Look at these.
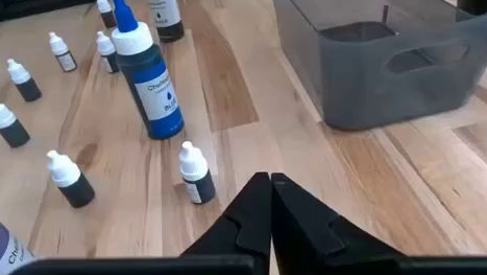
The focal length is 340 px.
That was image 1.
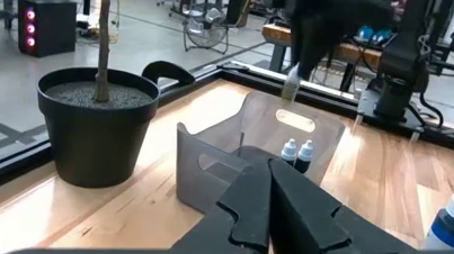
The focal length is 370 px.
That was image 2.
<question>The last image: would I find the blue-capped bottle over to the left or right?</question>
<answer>Right.</answer>
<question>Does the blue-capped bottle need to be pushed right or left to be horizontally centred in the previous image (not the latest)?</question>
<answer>Right.</answer>
